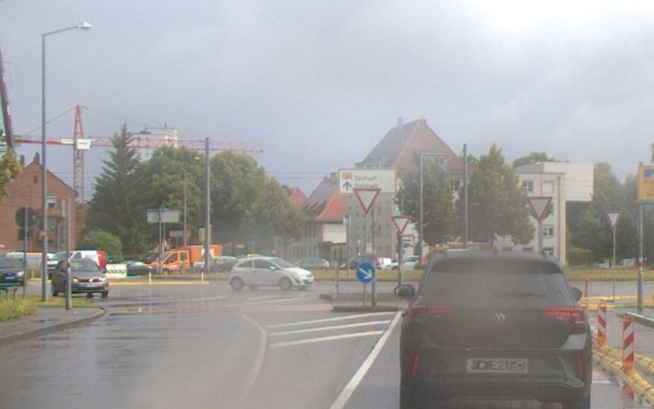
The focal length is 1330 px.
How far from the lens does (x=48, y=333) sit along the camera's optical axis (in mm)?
31012

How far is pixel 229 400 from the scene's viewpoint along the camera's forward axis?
14.7m

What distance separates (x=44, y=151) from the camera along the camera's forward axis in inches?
2023

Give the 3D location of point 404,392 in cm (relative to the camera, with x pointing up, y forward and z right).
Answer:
(-155, 1154, 67)

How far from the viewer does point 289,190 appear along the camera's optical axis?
4187 centimetres

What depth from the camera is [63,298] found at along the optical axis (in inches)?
2021

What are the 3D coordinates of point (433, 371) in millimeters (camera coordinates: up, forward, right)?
(-1383, 11502, 923)

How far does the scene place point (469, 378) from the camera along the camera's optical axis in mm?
11335

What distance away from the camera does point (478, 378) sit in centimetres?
1120

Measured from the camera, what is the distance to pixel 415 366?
11.4 meters

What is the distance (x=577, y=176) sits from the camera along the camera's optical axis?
139ft
